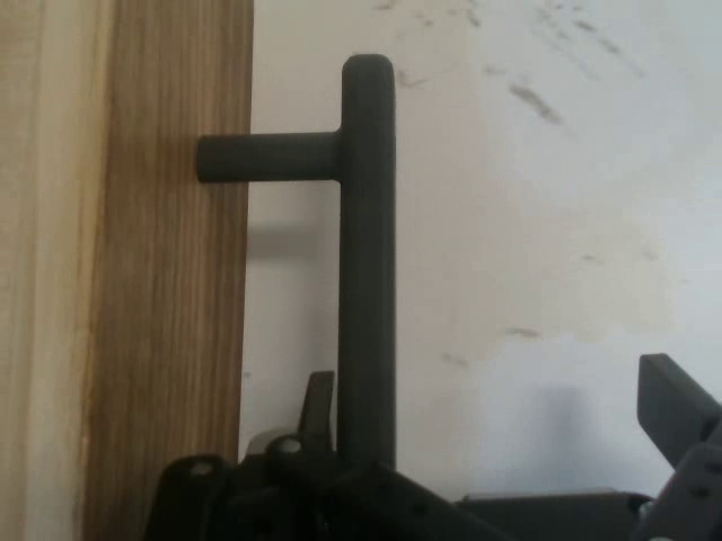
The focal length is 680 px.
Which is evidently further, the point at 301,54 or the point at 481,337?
the point at 301,54

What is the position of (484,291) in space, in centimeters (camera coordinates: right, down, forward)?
(4.4, 0.8, 24.3)

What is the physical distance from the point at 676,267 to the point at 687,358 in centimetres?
3.1

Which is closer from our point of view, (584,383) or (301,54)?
(584,383)

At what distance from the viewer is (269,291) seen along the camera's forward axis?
252mm

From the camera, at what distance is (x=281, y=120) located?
0.264m

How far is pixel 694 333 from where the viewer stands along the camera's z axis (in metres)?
0.232

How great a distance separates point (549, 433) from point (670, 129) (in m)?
0.117

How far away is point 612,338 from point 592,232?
3.8 centimetres

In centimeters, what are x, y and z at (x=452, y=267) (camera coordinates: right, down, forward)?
(3.3, -0.1, 24.6)

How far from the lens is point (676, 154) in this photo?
244 millimetres

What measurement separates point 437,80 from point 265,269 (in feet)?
0.318

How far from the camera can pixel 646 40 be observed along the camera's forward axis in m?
0.253

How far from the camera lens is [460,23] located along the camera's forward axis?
0.263 m

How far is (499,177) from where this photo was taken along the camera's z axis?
25.0 cm

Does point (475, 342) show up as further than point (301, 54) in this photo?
No

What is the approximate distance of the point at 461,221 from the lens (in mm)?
249

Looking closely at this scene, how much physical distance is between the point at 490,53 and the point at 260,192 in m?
0.102

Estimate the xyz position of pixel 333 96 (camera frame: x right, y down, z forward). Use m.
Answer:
(-0.011, -0.067, 0.264)

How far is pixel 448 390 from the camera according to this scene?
23.8 centimetres
